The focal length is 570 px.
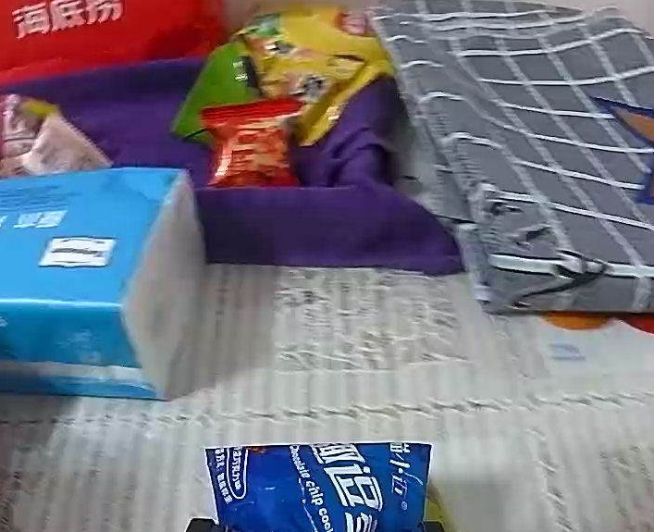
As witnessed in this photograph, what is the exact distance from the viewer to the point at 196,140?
0.353 metres

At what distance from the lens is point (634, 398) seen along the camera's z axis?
208mm

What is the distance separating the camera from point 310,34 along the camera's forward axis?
0.437m

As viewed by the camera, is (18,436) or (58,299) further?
(18,436)

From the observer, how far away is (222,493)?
4.37 inches

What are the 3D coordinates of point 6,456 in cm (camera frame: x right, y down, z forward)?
(-12.4, 6.7, 18.5)

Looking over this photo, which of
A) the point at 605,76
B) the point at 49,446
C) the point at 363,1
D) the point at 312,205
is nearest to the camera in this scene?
the point at 49,446

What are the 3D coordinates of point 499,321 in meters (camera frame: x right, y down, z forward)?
(0.076, 0.023, 0.243)

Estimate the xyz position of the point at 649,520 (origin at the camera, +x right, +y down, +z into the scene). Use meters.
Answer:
(0.117, 0.084, 0.164)

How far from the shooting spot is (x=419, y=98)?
311mm

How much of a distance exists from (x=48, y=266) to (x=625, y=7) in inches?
23.49

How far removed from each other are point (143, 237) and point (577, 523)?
0.180 metres

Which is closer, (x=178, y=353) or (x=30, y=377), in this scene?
(x=30, y=377)

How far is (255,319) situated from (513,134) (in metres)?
0.188

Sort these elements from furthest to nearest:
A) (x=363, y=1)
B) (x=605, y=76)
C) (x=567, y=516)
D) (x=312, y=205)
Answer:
1. (x=363, y=1)
2. (x=605, y=76)
3. (x=312, y=205)
4. (x=567, y=516)

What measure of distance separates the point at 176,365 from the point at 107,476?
0.054 metres

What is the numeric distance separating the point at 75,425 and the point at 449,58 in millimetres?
333

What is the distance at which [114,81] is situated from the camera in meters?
0.418

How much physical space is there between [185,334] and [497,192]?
14.8 cm

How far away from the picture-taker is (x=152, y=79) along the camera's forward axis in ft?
1.369

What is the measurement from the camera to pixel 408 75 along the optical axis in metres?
0.329

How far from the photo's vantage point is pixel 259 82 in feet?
1.076
